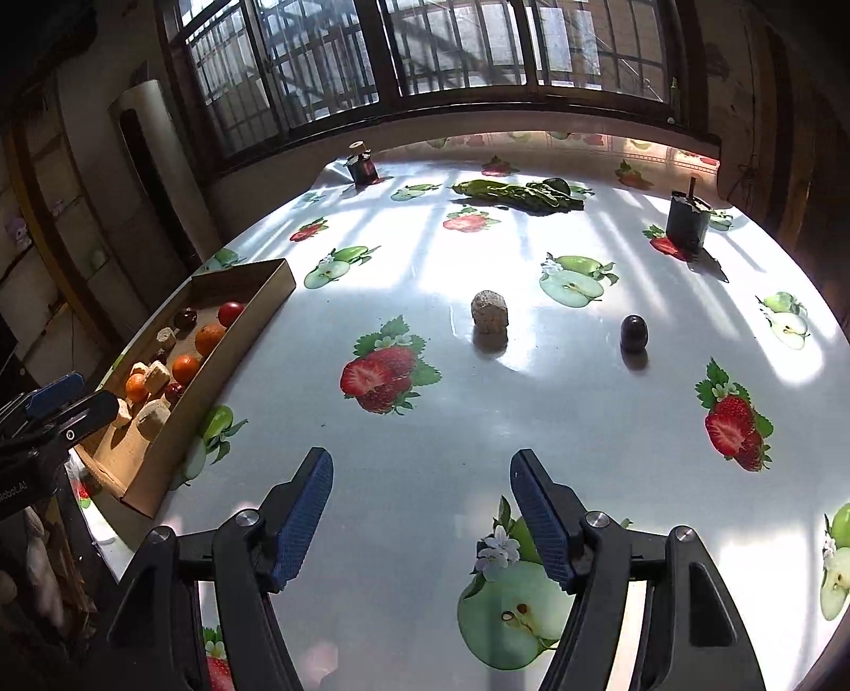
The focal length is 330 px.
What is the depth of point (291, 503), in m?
0.079
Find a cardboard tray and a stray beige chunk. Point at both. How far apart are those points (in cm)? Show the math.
Cardboard tray: pixel (154, 459), depth ≈ 18.1 cm
Stray beige chunk: pixel (488, 305), depth ≈ 22.6 cm
Offset across the image ≈ 27.6 cm
Depth offset = 22.6 − 18.1 = 4.5 cm
Straight-line distance = √(offset across the image² + depth offset²) = √(27.6² + 4.5²) = 28.0 cm
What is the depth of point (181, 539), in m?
0.060
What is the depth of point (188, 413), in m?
0.217
